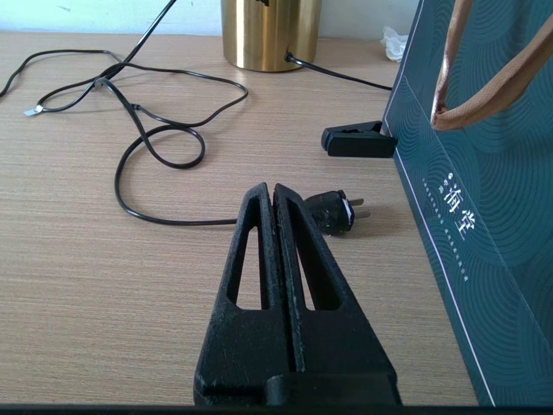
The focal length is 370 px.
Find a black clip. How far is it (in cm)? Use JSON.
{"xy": [356, 141], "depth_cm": 33.6}
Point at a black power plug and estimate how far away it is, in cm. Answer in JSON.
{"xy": [330, 212], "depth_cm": 26.6}
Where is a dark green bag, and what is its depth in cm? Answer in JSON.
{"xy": [498, 218], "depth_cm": 19.0}
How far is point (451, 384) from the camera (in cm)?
19.9
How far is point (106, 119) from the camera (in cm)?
38.6
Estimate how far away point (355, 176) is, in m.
0.326
